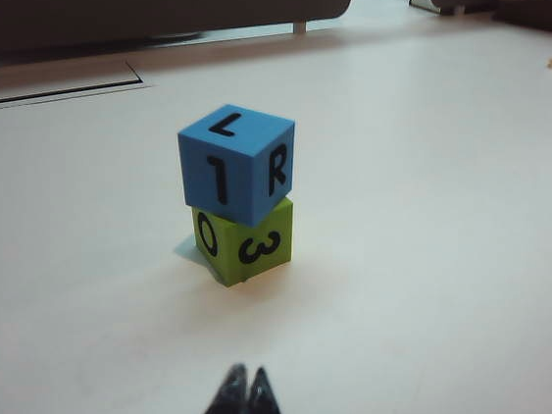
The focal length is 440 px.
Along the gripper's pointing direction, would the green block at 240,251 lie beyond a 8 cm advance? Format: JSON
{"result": true}

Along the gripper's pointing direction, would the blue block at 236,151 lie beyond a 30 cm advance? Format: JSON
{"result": false}

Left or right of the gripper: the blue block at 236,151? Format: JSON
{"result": "left"}

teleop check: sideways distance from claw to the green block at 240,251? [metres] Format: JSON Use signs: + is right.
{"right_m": -0.026}

